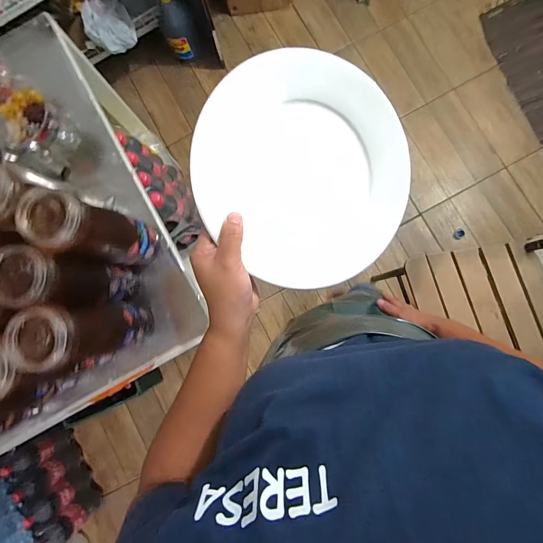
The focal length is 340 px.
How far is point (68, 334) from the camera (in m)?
0.473
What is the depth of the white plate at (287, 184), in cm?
38.0
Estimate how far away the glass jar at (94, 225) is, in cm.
51.1
